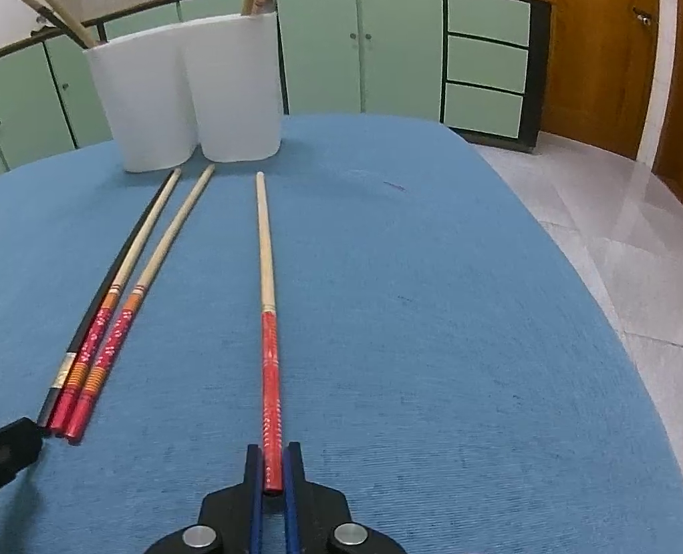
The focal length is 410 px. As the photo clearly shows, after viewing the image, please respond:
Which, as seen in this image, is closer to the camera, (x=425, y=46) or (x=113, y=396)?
(x=113, y=396)

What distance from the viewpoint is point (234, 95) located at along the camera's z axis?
0.933 feet

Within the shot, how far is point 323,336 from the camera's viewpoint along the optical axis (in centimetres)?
17.2

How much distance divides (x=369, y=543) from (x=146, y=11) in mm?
2251

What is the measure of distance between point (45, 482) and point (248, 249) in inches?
6.18

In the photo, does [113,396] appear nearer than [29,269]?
Yes

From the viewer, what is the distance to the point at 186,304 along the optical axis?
18.9cm

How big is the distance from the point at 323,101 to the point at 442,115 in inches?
21.56

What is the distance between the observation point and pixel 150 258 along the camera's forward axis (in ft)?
0.720

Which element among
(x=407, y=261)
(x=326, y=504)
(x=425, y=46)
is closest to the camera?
(x=326, y=504)

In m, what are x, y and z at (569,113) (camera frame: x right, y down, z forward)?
(1.401, -1.037, 2.079)

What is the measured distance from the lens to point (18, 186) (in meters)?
0.350

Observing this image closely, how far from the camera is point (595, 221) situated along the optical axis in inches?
52.30

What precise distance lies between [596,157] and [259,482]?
252.4 centimetres

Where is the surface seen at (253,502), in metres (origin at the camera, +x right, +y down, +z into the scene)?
(-0.019, 0.050, 0.080)

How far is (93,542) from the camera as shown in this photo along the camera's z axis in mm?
95

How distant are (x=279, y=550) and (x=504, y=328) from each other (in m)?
0.135

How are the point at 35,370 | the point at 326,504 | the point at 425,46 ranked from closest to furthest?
the point at 326,504, the point at 35,370, the point at 425,46

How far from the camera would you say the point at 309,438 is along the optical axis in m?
0.134

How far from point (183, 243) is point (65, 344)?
0.092 m

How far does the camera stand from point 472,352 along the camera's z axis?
6.61 inches

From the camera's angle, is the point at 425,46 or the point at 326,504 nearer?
the point at 326,504

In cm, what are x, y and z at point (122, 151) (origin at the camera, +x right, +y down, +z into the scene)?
(-18.0, -11.6, 30.6)
